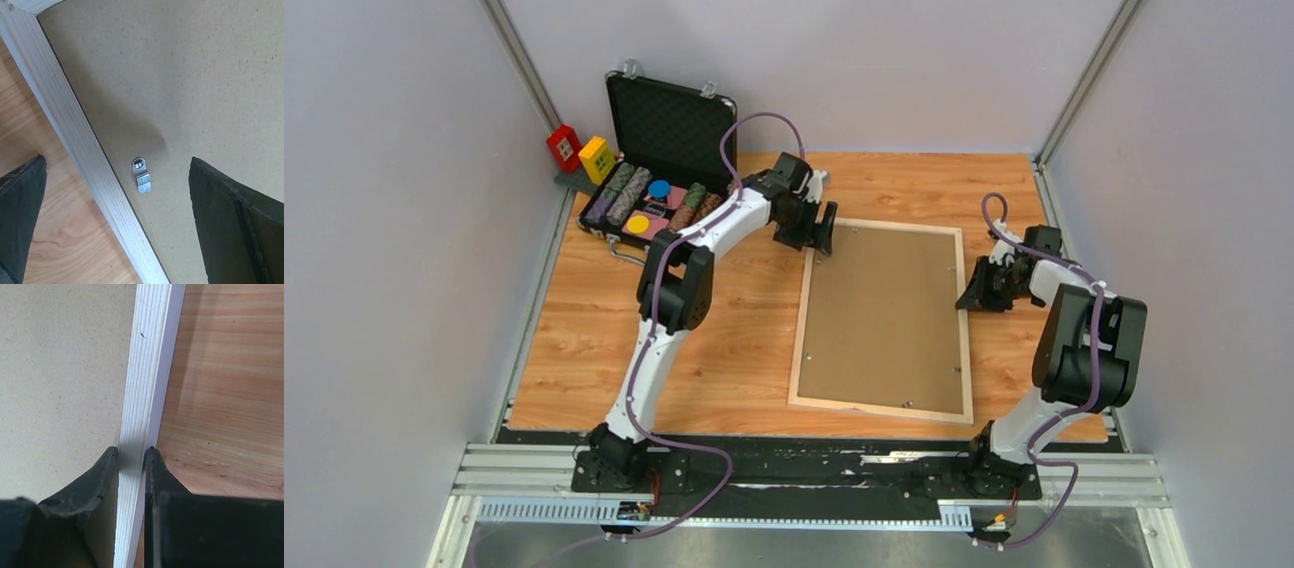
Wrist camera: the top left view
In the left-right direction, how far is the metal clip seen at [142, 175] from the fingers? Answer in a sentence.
The lateral move that lines the hand up with the metal clip seen at [142, 175] is 1.6 centimeters to the right.
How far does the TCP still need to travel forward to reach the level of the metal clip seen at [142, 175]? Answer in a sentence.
The approach-axis offset between the TCP and the metal clip seen at [142, 175] is 0.8 centimeters.
